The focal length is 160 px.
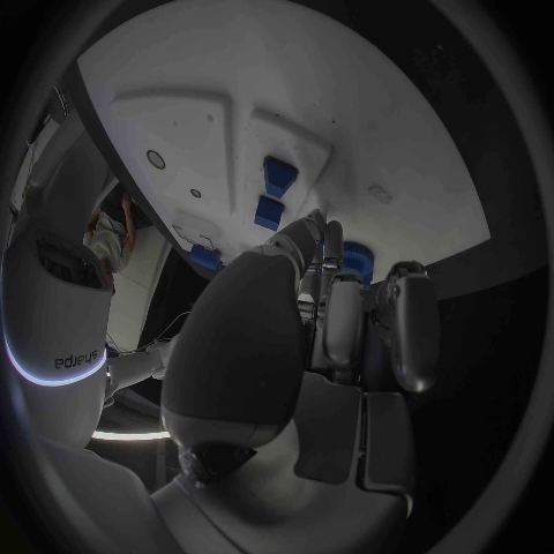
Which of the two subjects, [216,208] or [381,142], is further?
[216,208]

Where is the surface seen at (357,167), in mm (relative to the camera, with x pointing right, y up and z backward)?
(53, 60, -88)

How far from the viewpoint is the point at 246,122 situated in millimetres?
82

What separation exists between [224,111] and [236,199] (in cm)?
8.5

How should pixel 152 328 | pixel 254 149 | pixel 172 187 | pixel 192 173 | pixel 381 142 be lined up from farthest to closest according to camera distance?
pixel 152 328 > pixel 172 187 > pixel 192 173 > pixel 254 149 > pixel 381 142

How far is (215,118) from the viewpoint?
73 mm

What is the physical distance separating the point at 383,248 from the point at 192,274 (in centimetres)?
146.5

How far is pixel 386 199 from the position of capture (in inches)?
3.88

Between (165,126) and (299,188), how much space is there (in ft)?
0.366

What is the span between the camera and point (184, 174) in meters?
0.120

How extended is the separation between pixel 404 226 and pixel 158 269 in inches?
70.12

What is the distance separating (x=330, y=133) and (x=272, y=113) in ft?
0.117

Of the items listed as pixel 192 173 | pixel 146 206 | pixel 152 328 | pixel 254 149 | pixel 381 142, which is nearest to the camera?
pixel 381 142

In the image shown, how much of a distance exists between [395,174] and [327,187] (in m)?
0.052

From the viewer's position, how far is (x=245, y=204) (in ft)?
0.470

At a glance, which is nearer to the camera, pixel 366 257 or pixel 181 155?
pixel 181 155

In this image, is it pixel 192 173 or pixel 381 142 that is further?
pixel 192 173

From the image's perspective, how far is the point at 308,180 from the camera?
0.102 metres

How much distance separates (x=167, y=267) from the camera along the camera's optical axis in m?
1.263

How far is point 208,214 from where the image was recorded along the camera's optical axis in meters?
0.187

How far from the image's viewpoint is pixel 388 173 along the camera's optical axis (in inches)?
3.20

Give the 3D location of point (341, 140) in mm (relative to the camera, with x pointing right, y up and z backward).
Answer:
(37, 67, -77)

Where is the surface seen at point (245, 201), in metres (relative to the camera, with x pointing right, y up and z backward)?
(-0.032, 0.058, -0.138)
